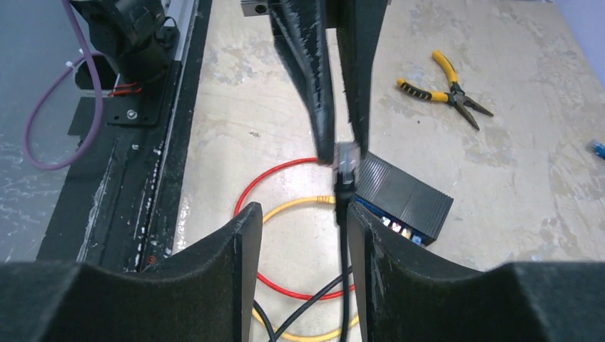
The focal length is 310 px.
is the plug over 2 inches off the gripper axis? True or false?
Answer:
False
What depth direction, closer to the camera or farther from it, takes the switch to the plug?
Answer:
Closer
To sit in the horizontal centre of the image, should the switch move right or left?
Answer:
Left
